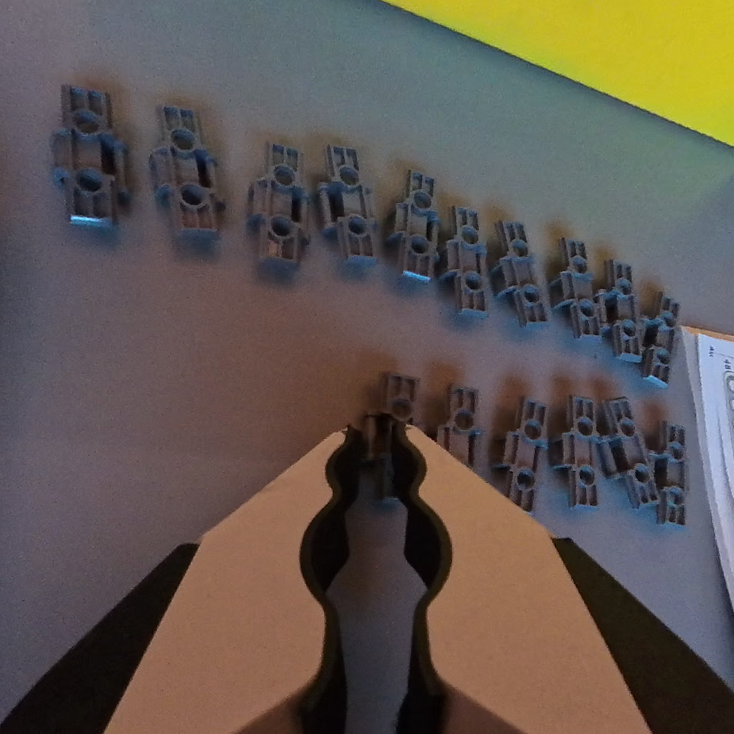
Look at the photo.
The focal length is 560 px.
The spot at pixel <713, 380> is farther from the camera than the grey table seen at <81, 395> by 7.5 cm.
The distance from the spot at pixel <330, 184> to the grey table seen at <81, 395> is 9.3 cm.
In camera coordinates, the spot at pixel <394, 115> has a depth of 20.8 cm.
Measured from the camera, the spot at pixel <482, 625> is 7.3 cm away.
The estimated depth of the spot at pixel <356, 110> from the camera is 20.3 cm.
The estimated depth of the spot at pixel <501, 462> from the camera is 16.3 cm.
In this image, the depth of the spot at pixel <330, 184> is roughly 17.9 cm.
